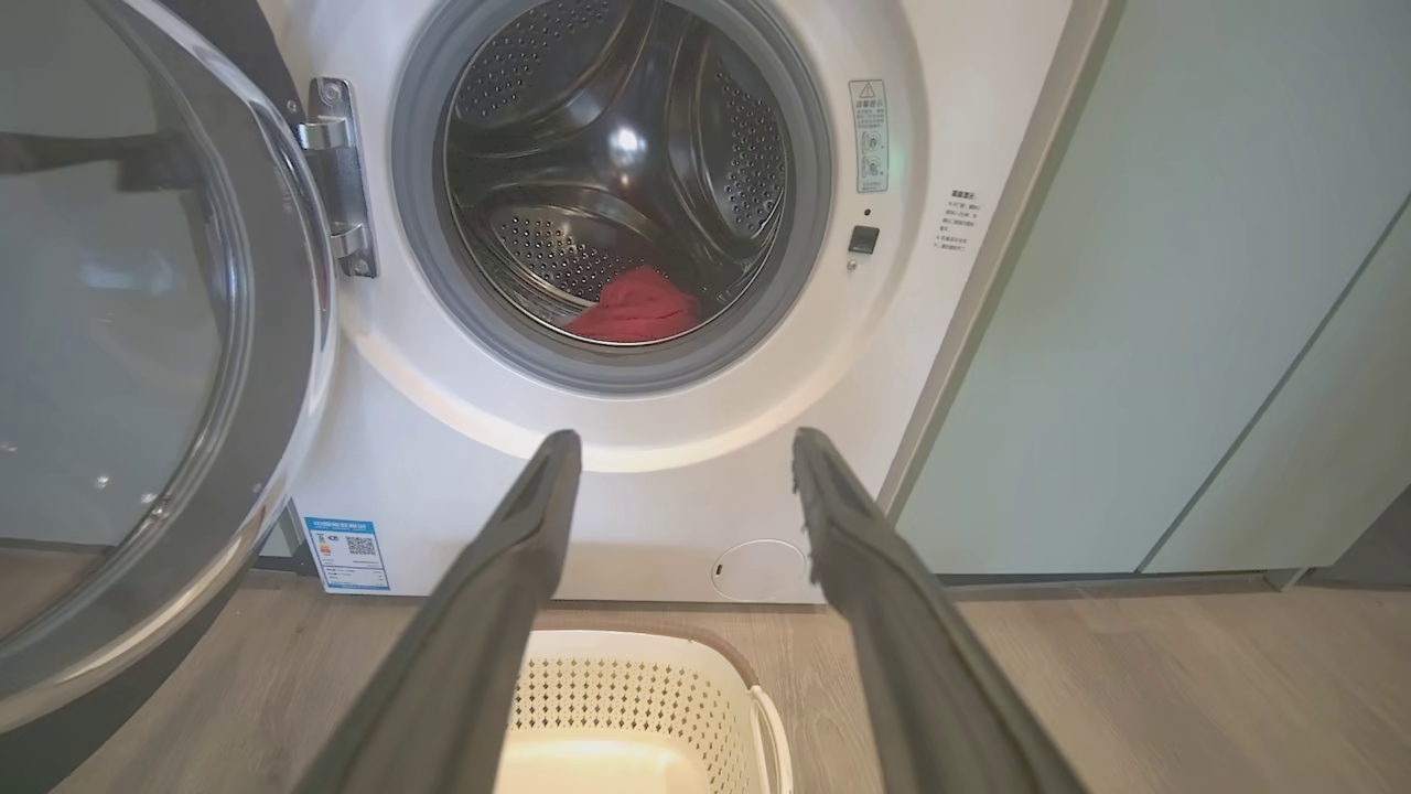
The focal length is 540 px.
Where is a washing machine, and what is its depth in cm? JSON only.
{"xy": [835, 152], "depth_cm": 41.1}
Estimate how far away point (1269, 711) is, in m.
0.659
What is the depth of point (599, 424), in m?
0.528
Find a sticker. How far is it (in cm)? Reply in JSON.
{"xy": [869, 92], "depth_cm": 38.8}
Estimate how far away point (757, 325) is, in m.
0.484
